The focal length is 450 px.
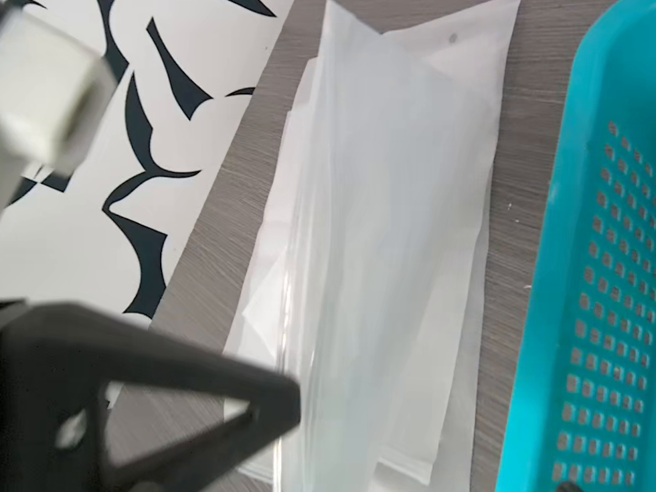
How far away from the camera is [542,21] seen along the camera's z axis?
1.092 feet

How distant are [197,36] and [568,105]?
1.713 ft

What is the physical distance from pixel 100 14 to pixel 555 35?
18.67 inches

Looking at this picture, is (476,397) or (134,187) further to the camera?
(134,187)

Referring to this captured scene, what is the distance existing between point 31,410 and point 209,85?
1.855ft

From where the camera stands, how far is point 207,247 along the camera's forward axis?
55.1cm

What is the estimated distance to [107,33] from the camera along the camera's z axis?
531 mm

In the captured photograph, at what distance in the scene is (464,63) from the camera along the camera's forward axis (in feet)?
1.215

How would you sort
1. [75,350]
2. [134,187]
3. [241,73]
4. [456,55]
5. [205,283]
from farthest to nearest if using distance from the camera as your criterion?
1. [241,73]
2. [134,187]
3. [205,283]
4. [456,55]
5. [75,350]

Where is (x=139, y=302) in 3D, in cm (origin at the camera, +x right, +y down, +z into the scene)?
(-25.5, 7.3, 64.1)

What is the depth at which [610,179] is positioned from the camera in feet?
0.618

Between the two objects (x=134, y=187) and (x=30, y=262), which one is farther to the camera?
(x=134, y=187)

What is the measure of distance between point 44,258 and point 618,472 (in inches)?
23.29

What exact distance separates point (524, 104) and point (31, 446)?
1.089 feet

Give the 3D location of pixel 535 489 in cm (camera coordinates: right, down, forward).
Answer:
(7.6, 8.2, 15.7)

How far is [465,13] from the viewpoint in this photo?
0.386m

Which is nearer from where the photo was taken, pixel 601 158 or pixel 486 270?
pixel 601 158

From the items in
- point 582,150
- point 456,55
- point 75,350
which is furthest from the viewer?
point 456,55

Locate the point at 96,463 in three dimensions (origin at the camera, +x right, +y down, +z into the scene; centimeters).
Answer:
(-6.0, 5.3, 12.4)

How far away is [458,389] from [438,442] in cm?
3.4

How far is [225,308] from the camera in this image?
49.1 cm

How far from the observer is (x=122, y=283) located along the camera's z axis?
2.032ft

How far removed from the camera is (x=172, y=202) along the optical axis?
0.631m
